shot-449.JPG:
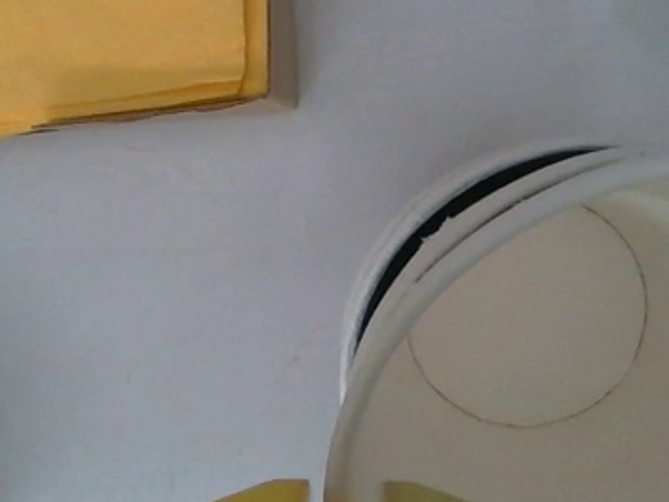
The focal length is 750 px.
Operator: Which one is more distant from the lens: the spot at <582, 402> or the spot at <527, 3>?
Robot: spot at <527, 3>
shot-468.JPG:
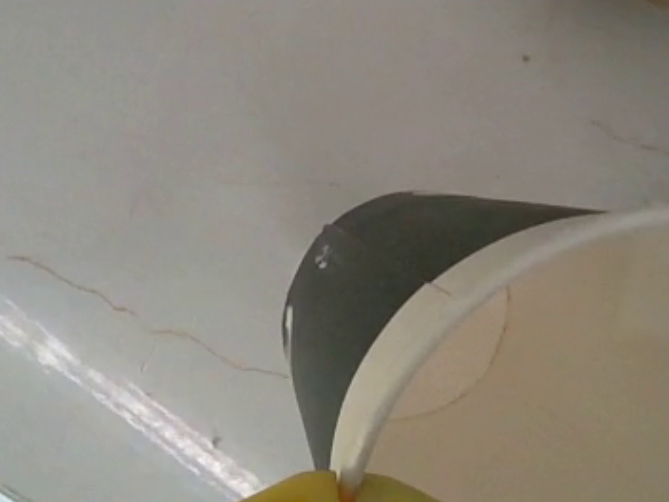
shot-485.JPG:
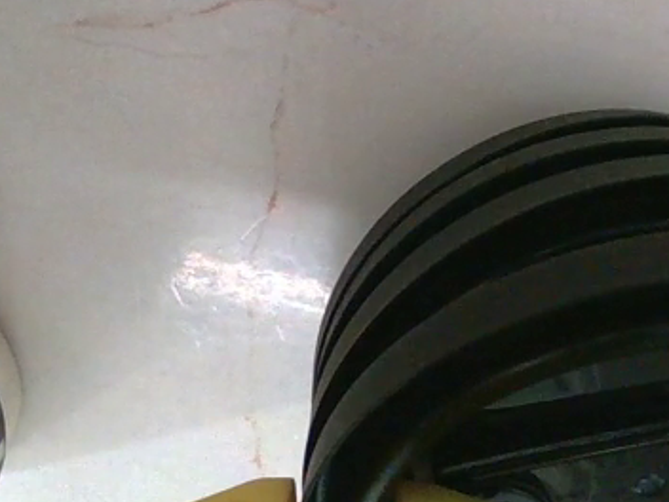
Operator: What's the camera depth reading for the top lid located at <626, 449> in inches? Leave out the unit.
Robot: 3.8
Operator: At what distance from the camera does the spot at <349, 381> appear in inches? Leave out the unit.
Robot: 3.7
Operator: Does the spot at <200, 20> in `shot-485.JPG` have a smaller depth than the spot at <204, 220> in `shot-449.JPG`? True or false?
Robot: True.
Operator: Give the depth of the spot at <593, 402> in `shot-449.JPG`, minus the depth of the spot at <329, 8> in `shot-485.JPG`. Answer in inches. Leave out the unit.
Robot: 2.8
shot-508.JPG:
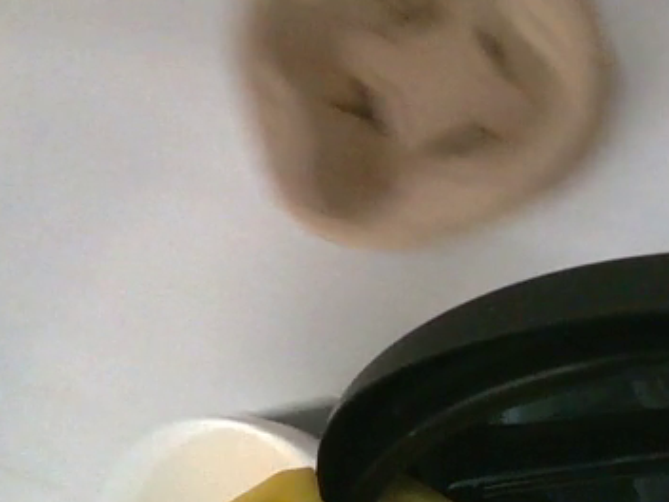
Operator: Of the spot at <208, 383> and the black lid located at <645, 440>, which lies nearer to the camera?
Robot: black lid located at <645, 440>
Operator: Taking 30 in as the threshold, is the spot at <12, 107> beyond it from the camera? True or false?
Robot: False.
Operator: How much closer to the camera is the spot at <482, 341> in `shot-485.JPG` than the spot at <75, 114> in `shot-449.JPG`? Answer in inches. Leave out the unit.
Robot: 4.8
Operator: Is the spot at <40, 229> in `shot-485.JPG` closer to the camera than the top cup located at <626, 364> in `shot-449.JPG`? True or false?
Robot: True.
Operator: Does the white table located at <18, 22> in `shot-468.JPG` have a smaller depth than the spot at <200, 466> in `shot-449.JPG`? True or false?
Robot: True.
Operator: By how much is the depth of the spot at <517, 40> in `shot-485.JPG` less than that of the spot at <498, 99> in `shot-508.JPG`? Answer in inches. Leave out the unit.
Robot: 4.9
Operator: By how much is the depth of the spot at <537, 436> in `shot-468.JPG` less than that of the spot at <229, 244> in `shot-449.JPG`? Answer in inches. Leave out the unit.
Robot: 3.0
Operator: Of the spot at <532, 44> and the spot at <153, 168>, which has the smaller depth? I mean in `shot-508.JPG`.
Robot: spot at <532, 44>
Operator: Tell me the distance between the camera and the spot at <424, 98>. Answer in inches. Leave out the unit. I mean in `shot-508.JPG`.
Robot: 10.2
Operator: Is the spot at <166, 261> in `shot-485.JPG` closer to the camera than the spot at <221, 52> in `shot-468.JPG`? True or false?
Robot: True.
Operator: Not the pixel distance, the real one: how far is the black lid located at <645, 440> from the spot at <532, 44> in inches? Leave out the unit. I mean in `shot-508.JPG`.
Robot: 5.7
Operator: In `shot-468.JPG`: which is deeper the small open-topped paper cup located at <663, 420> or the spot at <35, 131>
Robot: spot at <35, 131>
